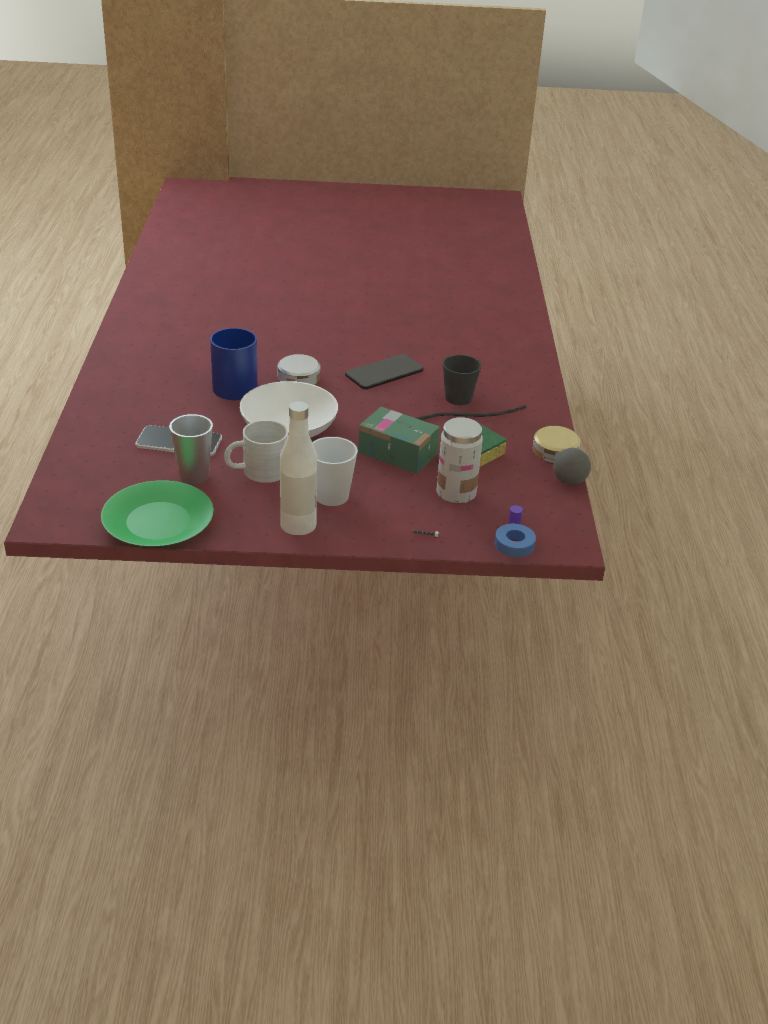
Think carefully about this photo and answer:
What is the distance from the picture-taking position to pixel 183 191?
3.141 m

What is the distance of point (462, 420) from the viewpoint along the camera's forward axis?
200.4cm

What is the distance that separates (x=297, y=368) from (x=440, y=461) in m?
0.459

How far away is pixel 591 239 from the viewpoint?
4535 mm

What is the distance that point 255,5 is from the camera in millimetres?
2977

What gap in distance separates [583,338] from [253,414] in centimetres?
192.1

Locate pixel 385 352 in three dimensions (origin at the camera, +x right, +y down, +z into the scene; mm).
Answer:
(3, -335, 2473)

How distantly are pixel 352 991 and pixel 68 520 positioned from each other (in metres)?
0.914

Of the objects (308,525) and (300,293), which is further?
(300,293)

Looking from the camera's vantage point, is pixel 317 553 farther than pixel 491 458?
No

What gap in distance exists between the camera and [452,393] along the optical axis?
2.298 meters

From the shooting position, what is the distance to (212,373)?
228.6 centimetres

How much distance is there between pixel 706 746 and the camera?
2433 mm

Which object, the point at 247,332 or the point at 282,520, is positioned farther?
the point at 247,332

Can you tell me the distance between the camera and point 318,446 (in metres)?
2.017

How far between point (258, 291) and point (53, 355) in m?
1.193

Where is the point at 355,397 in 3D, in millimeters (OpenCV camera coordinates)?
(-56, -226, 2319)

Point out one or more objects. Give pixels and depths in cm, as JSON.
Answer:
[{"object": "mug", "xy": [260, 450], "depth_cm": 203.1}, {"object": "bowl", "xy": [279, 399], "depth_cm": 226.4}]
